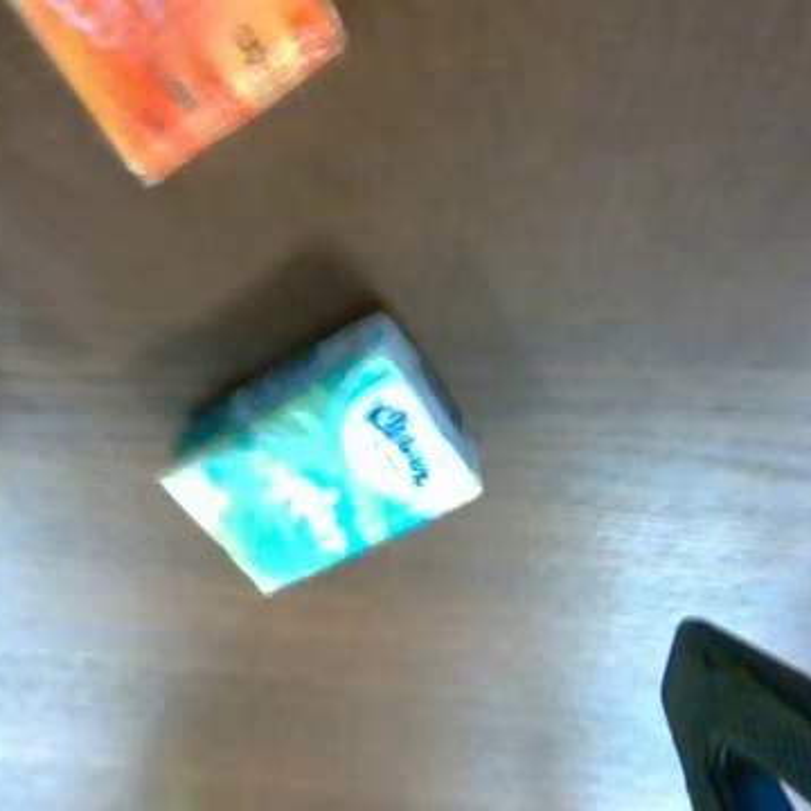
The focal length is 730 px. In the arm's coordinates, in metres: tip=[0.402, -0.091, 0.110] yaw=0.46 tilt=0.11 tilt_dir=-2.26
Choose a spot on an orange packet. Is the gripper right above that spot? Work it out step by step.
Orange packet: pixel (176, 66)
Where the gripper would land: (350, 343)
Error right in the picture: about -0.037 m
Error up in the picture: about 0.064 m
Picture right, in the arm's axes = (cos(yaw), sin(yaw)) = (cos(0.46), sin(0.46)) = (0.896, 0.444)
Picture up, in the arm's axes = (-sin(yaw), cos(yaw)) = (-0.444, 0.896)
Move = error right * picture right + error up * picture up = -0.037 * (0.896, 0.444) + 0.064 * (-0.444, 0.896) = (-0.062, 0.041) m
Goal = tip + move = (0.402, -0.091) + (-0.062, 0.041) = (0.340, -0.050) m
Length of the move = sqrt((-0.062)^2 + 0.041^2) = 0.074 m
Lined up (within 0.02 m)? 0.074 >= 0.02, so no
